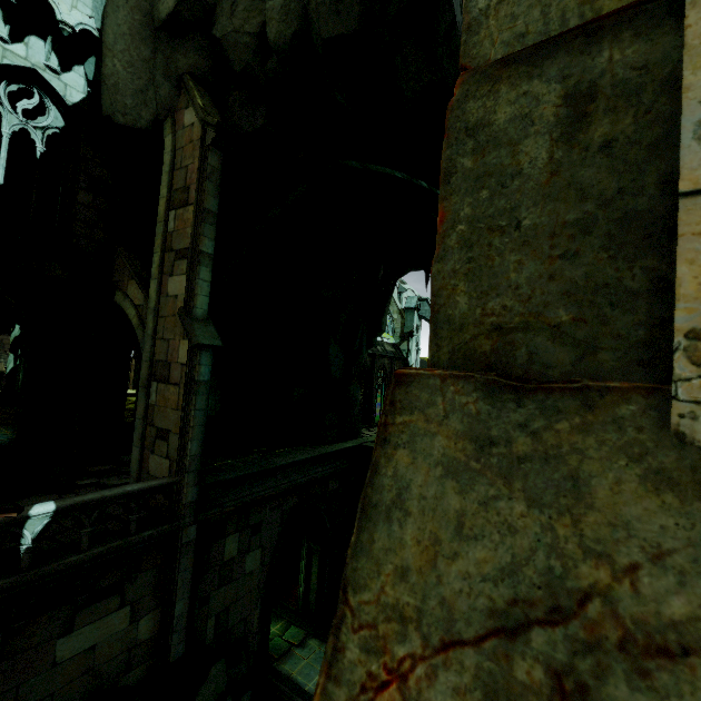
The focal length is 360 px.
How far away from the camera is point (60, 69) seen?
11.7 m

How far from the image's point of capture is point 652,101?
0.74 metres

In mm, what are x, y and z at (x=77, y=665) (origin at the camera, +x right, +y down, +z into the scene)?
(-6133, 7084, 7969)

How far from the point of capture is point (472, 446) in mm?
791

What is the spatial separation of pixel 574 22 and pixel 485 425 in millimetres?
957

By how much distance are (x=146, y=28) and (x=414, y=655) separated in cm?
1654

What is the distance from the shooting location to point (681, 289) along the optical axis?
642 mm

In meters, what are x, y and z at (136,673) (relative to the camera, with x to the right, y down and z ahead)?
(-5.47, 8.26, 9.07)

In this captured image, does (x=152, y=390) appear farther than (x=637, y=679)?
Yes

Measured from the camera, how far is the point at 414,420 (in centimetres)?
88

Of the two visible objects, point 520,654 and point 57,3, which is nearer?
point 520,654

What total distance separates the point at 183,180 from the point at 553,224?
12577 mm

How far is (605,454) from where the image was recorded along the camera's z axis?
0.67m

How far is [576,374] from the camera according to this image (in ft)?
2.54

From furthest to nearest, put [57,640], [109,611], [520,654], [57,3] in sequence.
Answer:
1. [57,3]
2. [109,611]
3. [57,640]
4. [520,654]

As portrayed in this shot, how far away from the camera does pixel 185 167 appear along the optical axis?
431 inches

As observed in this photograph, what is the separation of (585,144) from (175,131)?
13868mm

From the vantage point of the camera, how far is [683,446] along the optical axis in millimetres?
622

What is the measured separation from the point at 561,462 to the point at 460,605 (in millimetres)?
334

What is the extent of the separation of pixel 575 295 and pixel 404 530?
0.64 metres

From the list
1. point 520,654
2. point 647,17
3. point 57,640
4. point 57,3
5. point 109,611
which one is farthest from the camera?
point 57,3

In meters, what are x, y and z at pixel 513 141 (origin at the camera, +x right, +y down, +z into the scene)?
(0.40, -0.52, 0.89)

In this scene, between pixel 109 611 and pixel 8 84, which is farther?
pixel 8 84
